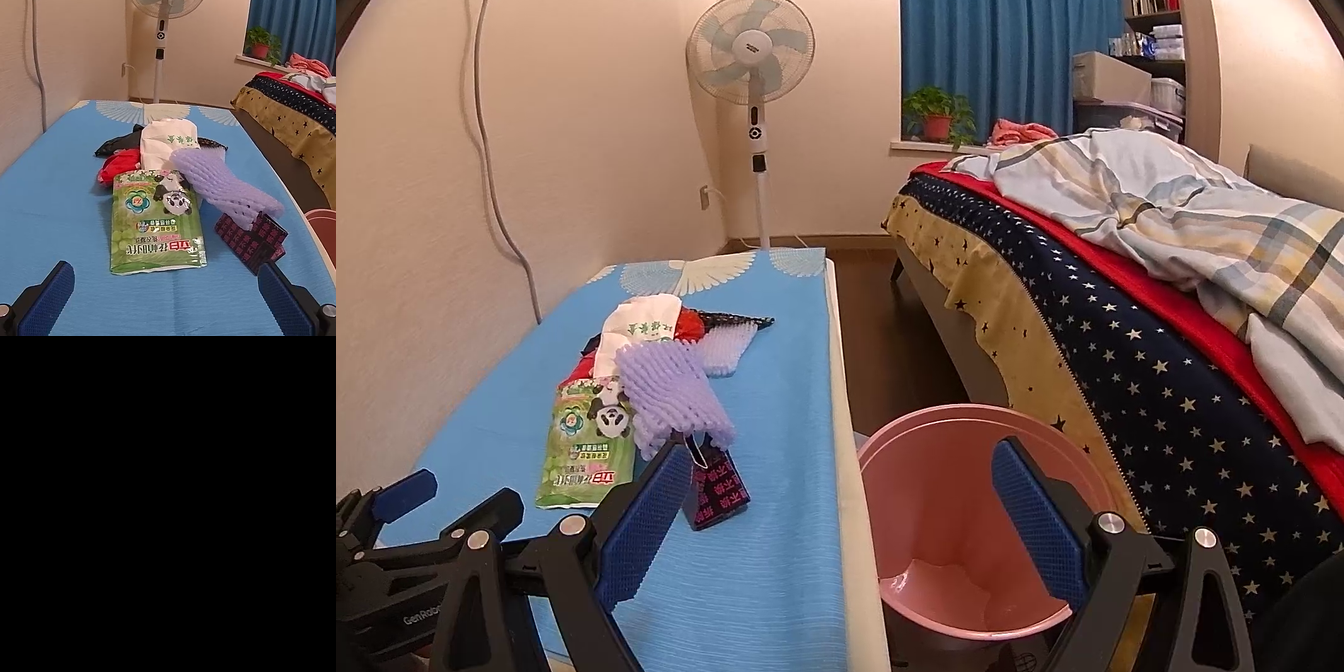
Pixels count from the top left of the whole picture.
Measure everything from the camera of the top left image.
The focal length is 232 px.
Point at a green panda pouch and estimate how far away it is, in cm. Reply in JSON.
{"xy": [156, 226], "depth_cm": 24.7}
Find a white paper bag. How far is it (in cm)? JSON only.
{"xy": [167, 144], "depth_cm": 30.9}
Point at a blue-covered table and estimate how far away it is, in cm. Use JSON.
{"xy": [55, 215], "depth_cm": 26.1}
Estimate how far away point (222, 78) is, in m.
1.463
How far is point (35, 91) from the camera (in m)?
0.364
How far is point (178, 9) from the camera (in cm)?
97.7
